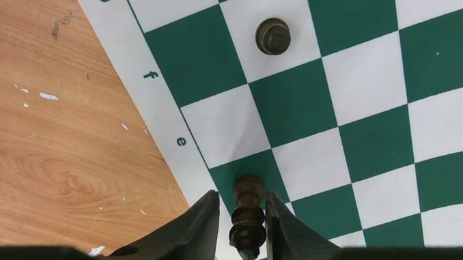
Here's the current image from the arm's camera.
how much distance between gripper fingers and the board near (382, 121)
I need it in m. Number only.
0.084
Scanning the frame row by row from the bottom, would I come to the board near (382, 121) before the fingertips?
no
